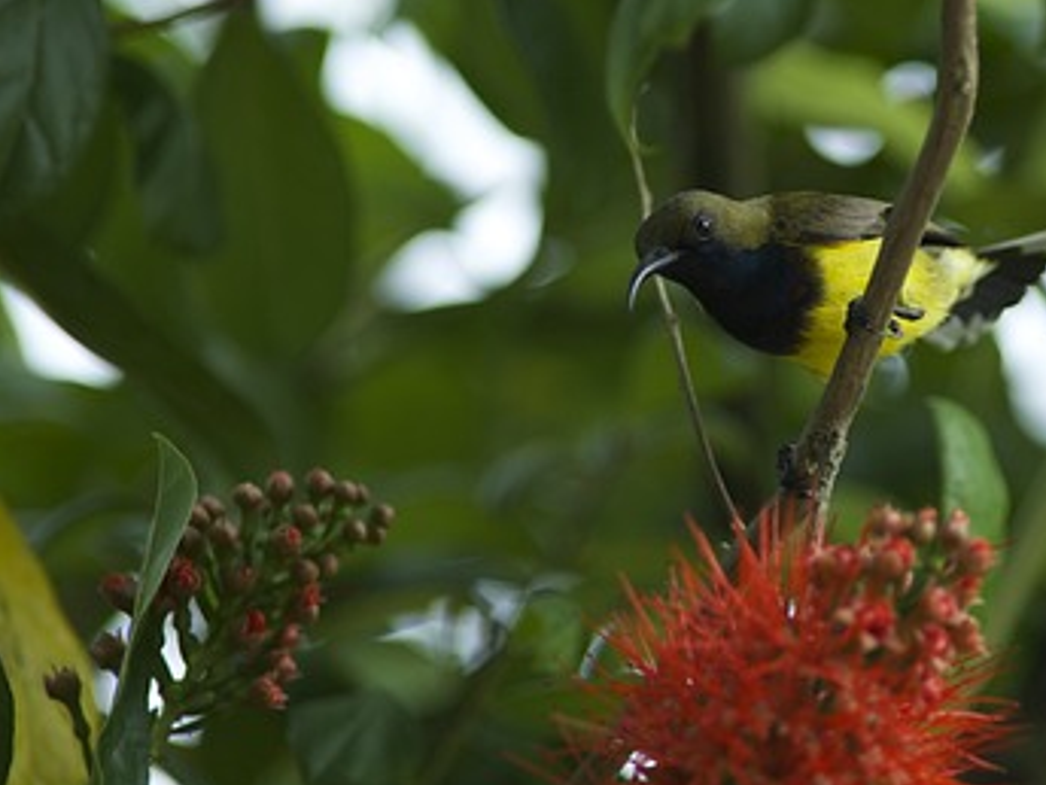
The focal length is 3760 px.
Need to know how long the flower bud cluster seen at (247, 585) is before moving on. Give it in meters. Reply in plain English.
close to 0.059 m
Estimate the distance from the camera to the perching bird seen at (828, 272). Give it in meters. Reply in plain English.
Its depth is about 1.021 m.
